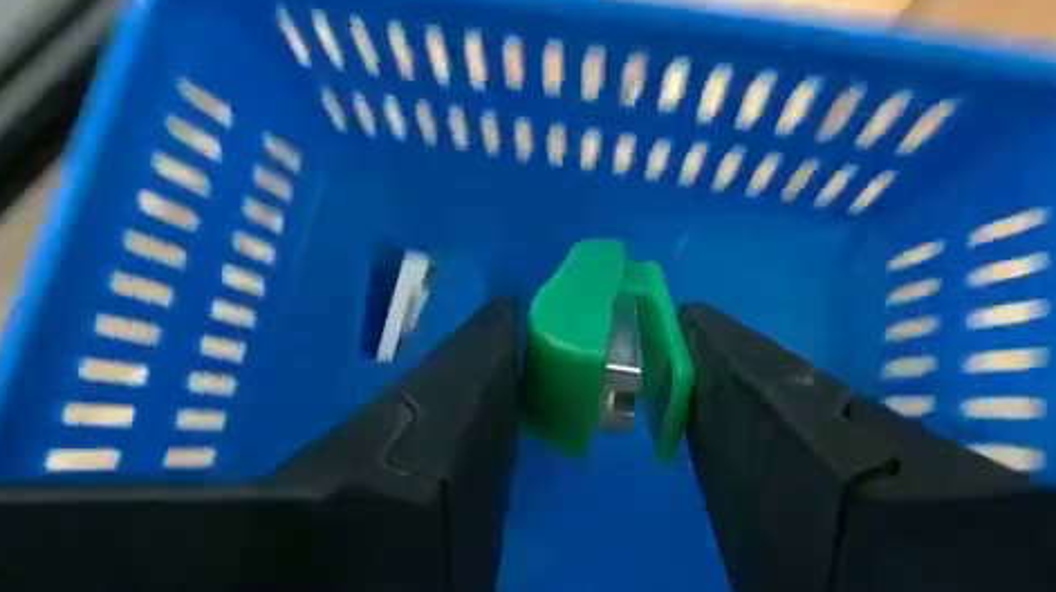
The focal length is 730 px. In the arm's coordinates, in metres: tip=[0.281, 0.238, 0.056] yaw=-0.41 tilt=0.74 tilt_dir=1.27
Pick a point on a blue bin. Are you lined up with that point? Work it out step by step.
Blue bin: at (258, 108)
Going straight down, the gripper lands at: (605, 387)
Error right in the picture ≈ -0.072 m
Error up in the picture ≈ 0.057 m
Picture right, in the arm's axes = (cos(yaw), sin(yaw)) = (cos(-0.41), sin(-0.41)) = (0.917, -0.399)
Picture up, in the arm's axes = (-sin(yaw), cos(yaw)) = (0.399, 0.917)
Move = error right × picture right + error up × picture up = -0.072 × (0.917, -0.399) + 0.057 × (0.399, 0.917) = (-0.043, 0.081) m
New position = tip + move = (0.281, 0.238) + (-0.043, 0.081) = (0.238, 0.319) m
Distance to move = √((-0.043)² + 0.081²) = 0.092 m
Lined up (within 0.02 m)? 0.092 ≥ 0.02, so no
